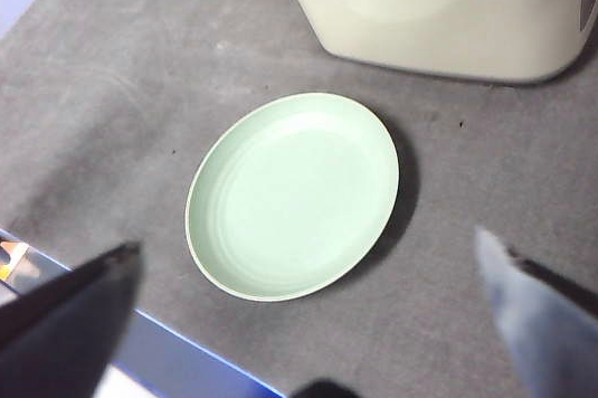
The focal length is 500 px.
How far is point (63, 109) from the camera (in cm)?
65.3
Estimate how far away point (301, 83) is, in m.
0.524
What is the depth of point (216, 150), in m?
0.483
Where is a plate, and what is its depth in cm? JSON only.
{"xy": [293, 190], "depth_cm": 45.0}
